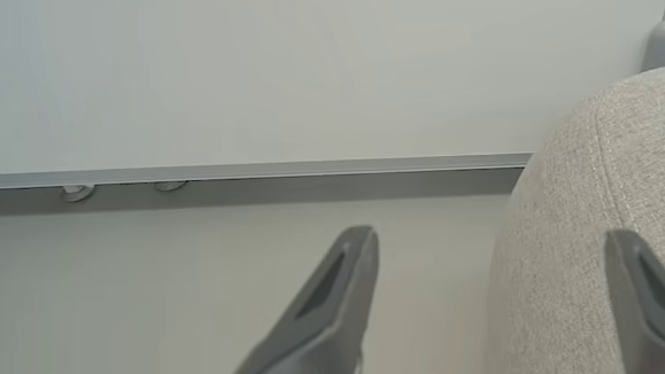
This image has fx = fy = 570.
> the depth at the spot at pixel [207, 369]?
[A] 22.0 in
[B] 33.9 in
A
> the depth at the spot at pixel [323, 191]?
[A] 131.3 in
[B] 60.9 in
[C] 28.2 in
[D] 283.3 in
C
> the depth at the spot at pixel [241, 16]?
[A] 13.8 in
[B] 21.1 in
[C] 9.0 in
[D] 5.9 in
B
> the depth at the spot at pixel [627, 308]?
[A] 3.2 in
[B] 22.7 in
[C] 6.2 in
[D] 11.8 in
A
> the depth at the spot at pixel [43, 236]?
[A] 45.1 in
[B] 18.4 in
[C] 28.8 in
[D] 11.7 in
C
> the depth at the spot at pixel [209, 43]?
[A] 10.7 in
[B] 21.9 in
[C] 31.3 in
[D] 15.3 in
B
